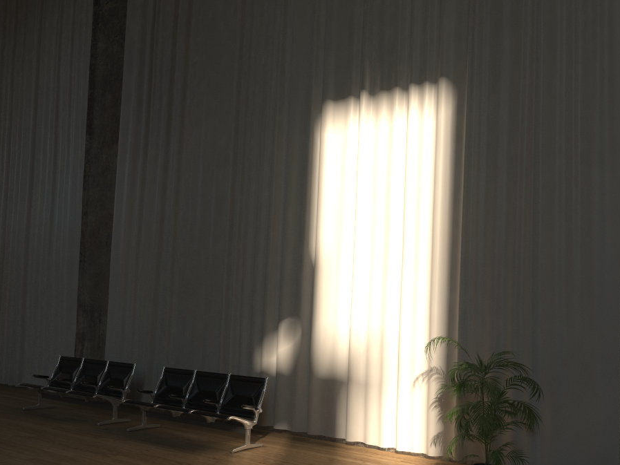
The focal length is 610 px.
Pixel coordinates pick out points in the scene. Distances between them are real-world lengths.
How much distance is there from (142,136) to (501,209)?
6.11 meters

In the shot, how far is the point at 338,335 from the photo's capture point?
7.59 m

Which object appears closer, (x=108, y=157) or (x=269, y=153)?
(x=269, y=153)

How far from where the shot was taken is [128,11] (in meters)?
10.9

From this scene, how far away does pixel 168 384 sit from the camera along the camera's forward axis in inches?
317

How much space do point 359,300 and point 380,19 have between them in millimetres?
3530

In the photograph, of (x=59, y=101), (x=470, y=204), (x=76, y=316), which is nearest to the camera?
(x=470, y=204)

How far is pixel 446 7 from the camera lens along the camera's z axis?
749 centimetres

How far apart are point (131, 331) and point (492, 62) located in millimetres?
6570

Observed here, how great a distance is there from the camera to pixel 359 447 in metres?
7.32

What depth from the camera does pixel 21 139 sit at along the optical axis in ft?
40.5

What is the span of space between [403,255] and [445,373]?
4.81 ft

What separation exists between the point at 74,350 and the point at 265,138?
524cm

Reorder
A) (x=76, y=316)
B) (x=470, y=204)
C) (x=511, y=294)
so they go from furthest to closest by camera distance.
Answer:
1. (x=76, y=316)
2. (x=470, y=204)
3. (x=511, y=294)

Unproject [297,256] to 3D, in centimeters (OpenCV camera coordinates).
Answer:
(-17, 33, 816)

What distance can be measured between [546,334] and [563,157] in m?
1.85

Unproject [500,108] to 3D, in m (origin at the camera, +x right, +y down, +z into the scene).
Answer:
(2.09, -1.35, 6.94)

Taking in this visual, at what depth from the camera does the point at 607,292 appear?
6.02 meters

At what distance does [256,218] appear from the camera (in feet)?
28.5

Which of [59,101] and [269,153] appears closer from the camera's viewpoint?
[269,153]

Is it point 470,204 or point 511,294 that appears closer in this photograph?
point 511,294

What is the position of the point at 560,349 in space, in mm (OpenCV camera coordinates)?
(2567, 1202, 6160)

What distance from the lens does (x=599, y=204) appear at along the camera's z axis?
619cm
